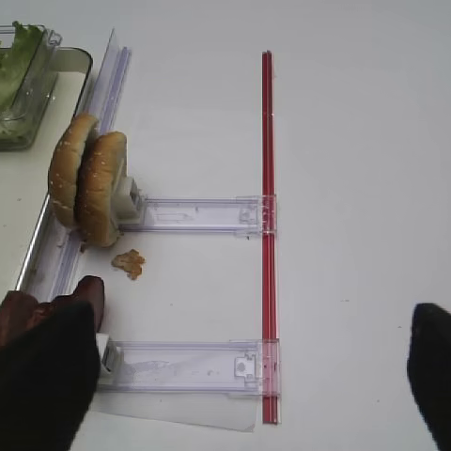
**Question:** I'd like to know the width of the crumb at column 127, row 264.
**Answer:** 2.4 cm.

**Question:** depth of the crumb at column 127, row 264
**Answer:** 35.7 cm.

